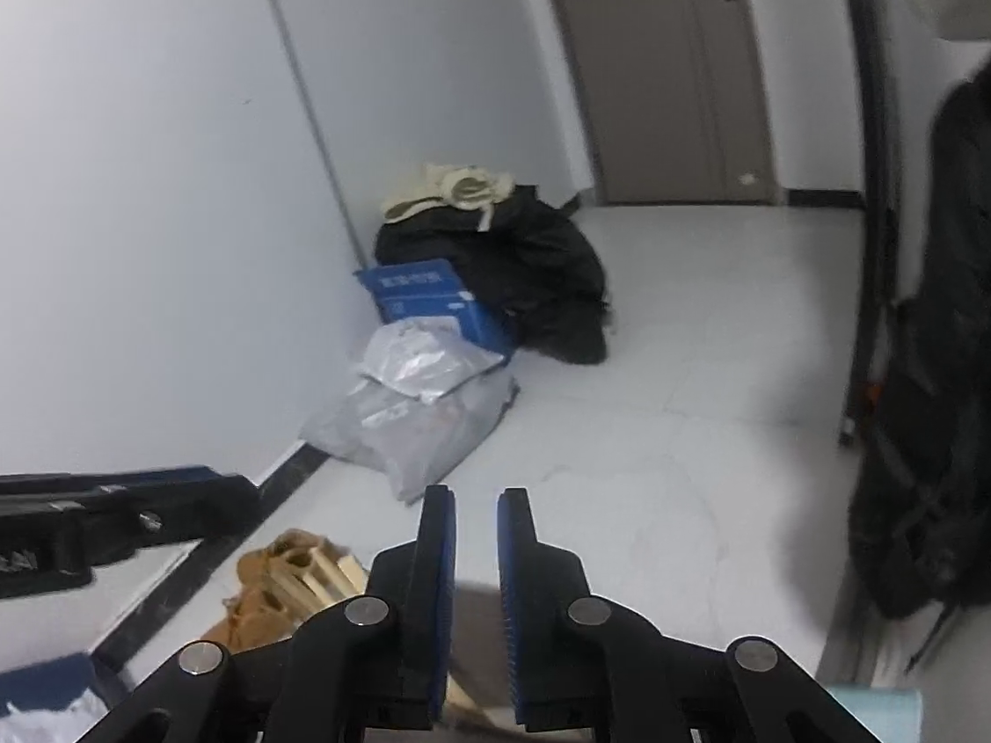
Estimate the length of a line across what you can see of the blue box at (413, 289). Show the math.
Real span ≈ 36.0 cm
Edges: (356, 272), (493, 315)
Span in pixels = sqrt((493 - 356)^2 + (315 - 272)^2) = 144 px
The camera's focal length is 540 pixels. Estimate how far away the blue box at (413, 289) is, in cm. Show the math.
Depth = focal length * real span / span in pixels = 540 * 36.0 / 144 = 135.0 cm
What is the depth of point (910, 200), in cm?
71.4
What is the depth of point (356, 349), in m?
1.375
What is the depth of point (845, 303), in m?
1.266
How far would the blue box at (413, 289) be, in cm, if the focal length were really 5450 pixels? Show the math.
Depth = focal length * real span / span in pixels = 5450 * 36.0 / 144 = 1362.5 cm
